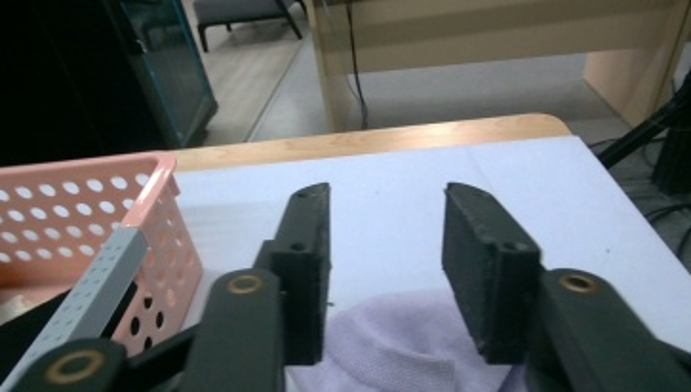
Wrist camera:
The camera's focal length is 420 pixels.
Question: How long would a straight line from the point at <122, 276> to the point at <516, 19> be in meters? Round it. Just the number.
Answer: 1.4

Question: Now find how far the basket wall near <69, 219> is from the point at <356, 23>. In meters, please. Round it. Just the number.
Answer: 1.2

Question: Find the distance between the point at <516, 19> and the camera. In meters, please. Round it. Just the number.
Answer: 1.3

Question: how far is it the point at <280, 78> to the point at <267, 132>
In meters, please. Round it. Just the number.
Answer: 0.6

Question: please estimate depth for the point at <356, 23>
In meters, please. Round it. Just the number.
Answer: 1.3

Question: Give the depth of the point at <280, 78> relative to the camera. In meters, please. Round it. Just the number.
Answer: 2.4

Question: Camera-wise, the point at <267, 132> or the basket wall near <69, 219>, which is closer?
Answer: basket wall near <69, 219>

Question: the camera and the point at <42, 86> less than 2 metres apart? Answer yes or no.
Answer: yes

